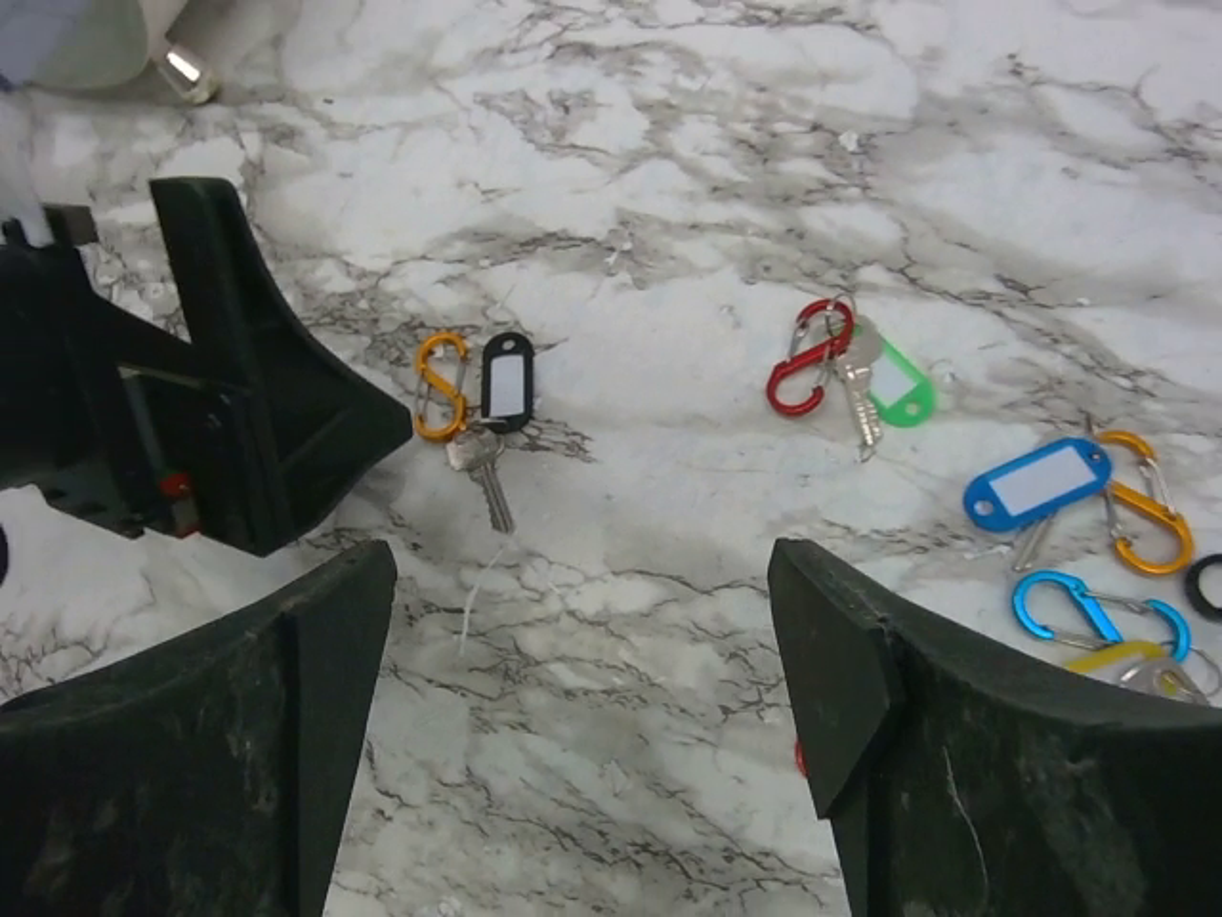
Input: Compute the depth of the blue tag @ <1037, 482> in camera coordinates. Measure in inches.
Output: It's 10.0 inches away.
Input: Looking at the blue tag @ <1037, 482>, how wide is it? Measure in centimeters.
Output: Just about 2.2 centimeters.
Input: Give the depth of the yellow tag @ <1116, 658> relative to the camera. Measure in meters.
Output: Estimated at 0.228 meters.
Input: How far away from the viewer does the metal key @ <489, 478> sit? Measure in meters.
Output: 0.301 meters or so.
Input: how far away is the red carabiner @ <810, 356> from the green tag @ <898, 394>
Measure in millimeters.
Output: That's roughly 36 millimeters.
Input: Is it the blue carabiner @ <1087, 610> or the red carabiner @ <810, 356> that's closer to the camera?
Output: The blue carabiner.
